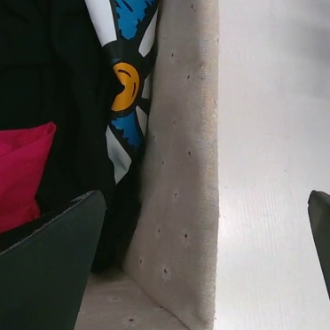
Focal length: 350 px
**Question:** Is the gripper to the left of the basket near 184,117 in the image?
**Answer:** no

**Question:** How far does the TCP still need to travel forward to reach the level of the basket near 184,117 in cm?
**Answer:** 7.0cm

**Question:** What is the depth gap between the gripper fingertips and the black shirt near 3,28, along the approach direction only in cm?
**Answer:** 15.2cm

